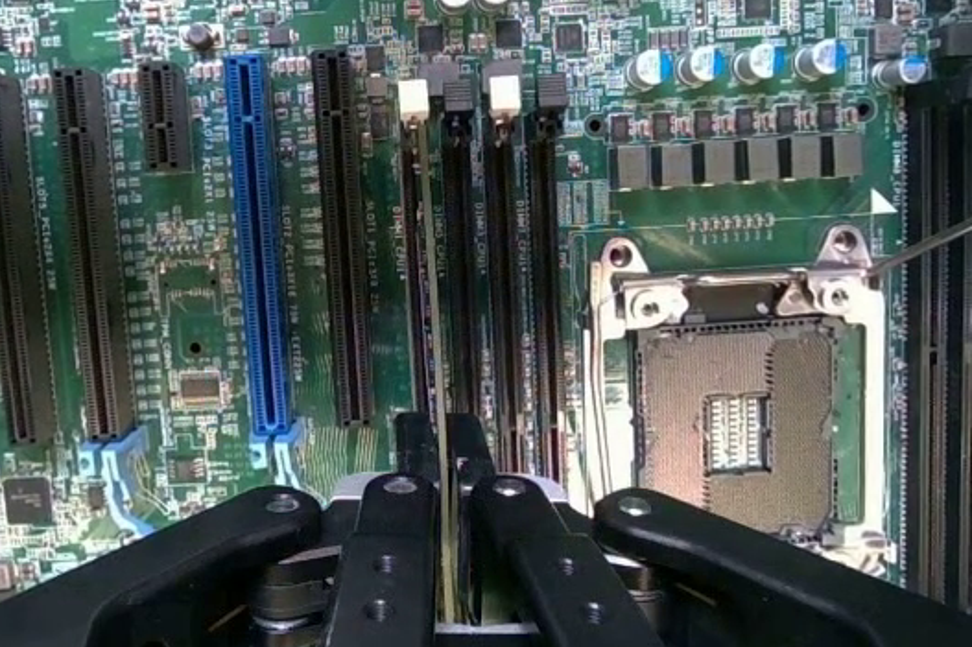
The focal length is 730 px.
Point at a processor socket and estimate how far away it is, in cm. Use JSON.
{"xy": [733, 399], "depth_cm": 18.2}
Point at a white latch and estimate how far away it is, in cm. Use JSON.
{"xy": [414, 98], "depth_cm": 15.9}
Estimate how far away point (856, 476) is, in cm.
18.4
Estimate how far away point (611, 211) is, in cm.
17.9
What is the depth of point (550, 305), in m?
0.178
